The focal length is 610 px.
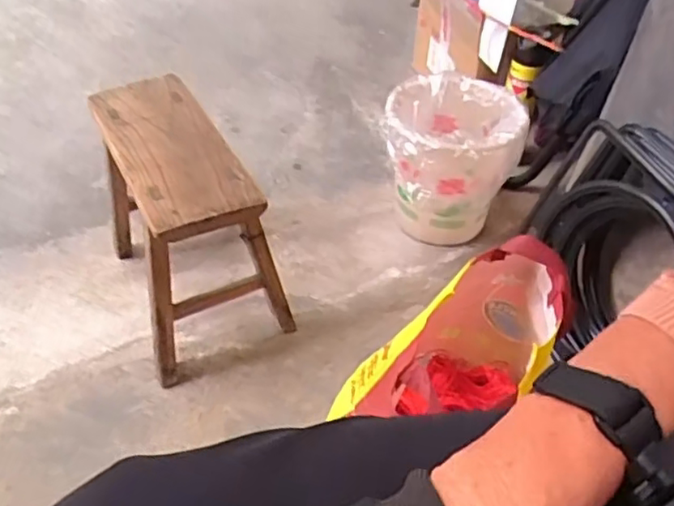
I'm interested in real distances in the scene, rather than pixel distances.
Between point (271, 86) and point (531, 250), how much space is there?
0.885 m

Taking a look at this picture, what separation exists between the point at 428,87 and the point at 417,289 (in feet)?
1.089

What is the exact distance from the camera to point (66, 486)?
0.765 meters

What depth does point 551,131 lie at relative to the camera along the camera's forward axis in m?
0.970

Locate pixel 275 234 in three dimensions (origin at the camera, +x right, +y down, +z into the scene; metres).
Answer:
(-0.110, -0.032, 1.088)

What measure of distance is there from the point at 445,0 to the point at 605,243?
509 millimetres

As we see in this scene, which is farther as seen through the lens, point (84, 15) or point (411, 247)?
point (84, 15)

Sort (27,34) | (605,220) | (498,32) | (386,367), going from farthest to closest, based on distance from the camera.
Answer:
(27,34) → (498,32) → (605,220) → (386,367)

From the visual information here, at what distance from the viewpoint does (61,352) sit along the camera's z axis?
35.68 inches

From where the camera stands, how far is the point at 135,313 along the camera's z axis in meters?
0.977

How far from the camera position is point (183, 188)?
74.1 cm

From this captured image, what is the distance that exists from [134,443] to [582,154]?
710mm

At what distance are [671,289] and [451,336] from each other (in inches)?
20.10

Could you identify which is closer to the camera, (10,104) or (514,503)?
(514,503)

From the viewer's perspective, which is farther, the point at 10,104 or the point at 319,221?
the point at 10,104

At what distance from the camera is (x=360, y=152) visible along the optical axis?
4.061 feet

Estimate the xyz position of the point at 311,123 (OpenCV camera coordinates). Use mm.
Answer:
(-53, -270, 1280)

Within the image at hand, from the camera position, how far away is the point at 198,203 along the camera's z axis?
717 mm

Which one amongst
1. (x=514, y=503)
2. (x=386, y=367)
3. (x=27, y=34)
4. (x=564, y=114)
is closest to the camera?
(x=514, y=503)

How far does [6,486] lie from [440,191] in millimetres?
723

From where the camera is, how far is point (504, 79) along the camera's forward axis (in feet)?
3.435

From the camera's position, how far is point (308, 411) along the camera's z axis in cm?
86.3

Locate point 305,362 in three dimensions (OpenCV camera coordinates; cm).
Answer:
(-4.8, 16.2, 90.9)
